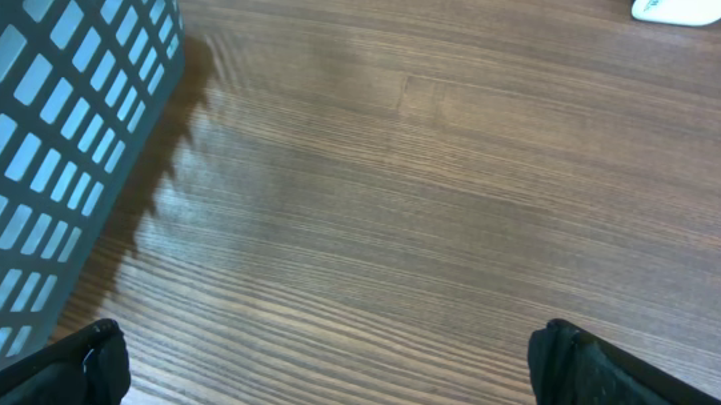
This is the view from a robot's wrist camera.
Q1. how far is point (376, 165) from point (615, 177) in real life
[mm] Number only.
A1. 213

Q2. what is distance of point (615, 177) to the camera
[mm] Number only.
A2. 395

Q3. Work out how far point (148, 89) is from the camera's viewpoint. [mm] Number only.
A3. 332

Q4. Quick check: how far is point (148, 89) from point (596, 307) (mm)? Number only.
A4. 400

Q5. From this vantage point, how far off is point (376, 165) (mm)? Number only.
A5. 385

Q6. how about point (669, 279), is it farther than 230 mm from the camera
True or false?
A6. True.

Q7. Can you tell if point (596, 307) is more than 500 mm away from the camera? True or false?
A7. False.

